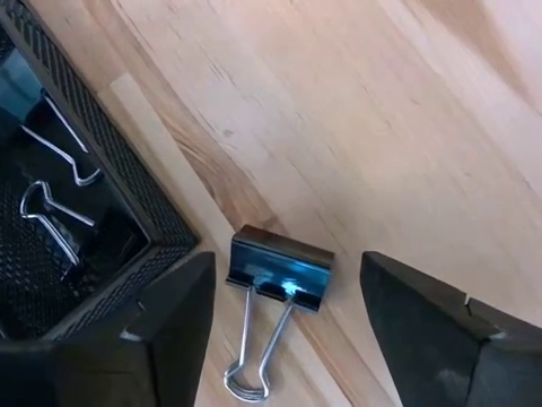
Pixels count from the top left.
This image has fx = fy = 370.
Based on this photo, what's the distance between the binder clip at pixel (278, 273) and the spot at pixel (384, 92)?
about 7.3 centimeters

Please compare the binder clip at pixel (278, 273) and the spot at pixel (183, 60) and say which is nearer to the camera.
the binder clip at pixel (278, 273)

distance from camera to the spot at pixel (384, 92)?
about 12.9 centimeters

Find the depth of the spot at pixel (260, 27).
about 13.6 centimeters

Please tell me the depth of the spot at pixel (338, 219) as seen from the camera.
about 12.8 centimeters

